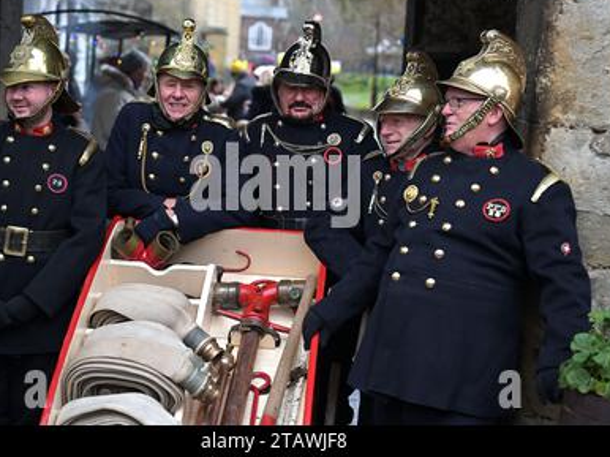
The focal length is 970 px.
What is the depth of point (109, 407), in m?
3.13
